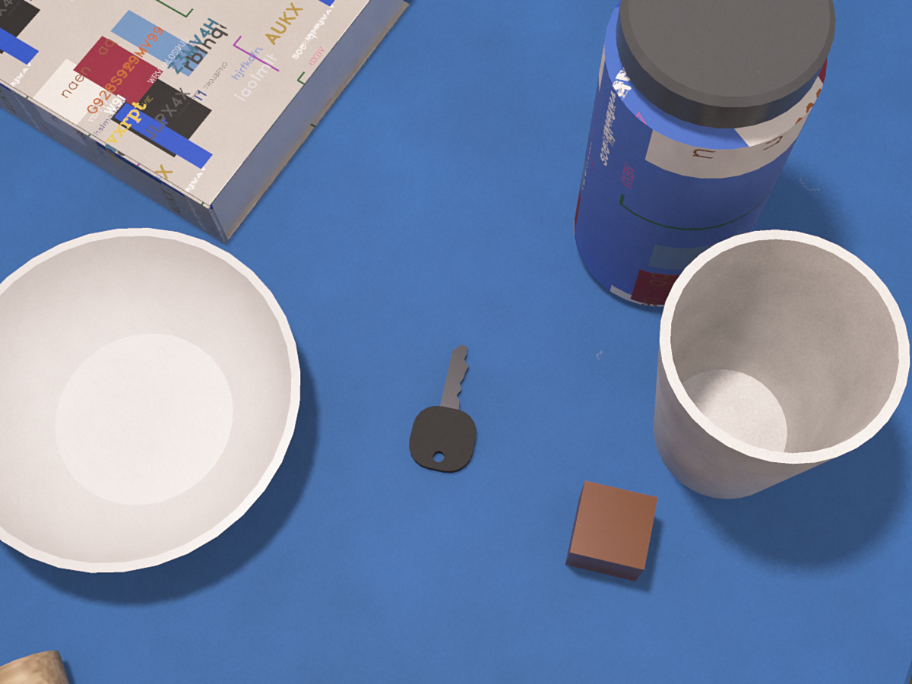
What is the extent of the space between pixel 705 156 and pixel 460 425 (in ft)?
0.470

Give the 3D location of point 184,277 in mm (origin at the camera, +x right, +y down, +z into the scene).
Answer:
(-97, -23, 441)

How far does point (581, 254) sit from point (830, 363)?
0.337 feet

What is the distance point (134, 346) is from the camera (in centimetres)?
44.9

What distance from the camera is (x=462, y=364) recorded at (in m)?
0.446

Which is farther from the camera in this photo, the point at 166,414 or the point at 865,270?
the point at 166,414

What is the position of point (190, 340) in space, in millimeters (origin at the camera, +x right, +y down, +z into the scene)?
(-97, -1, 449)

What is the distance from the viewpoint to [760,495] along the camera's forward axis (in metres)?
0.430

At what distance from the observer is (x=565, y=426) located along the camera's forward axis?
0.440 metres

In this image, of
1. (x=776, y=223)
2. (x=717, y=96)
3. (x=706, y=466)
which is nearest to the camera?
(x=717, y=96)

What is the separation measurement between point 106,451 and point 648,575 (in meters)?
0.195

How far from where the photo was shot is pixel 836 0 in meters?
0.498

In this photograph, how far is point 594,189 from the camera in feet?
1.321

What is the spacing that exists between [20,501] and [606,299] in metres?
0.218

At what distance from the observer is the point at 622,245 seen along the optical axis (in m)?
0.412

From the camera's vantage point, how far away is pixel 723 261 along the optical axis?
366mm

